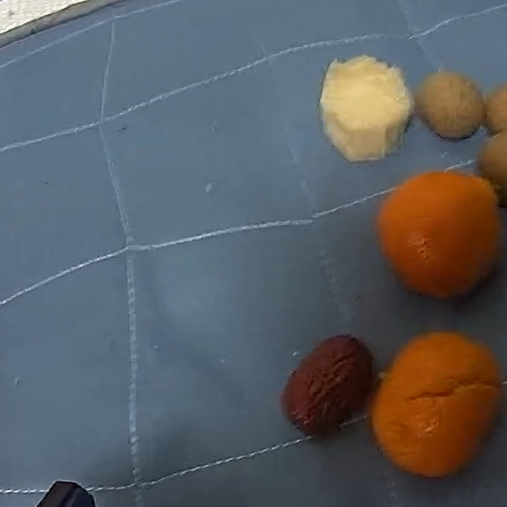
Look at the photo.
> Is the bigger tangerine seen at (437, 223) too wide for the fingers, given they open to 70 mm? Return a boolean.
false
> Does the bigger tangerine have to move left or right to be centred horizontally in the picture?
left
